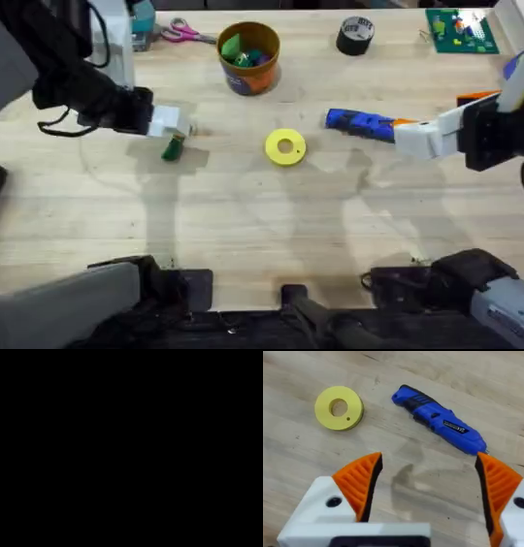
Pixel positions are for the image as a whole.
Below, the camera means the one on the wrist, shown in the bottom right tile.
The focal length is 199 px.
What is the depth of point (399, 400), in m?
0.387
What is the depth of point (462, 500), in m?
0.401
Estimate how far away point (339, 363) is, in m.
0.417
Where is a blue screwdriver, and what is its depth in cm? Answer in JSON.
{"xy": [439, 418], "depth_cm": 37.4}
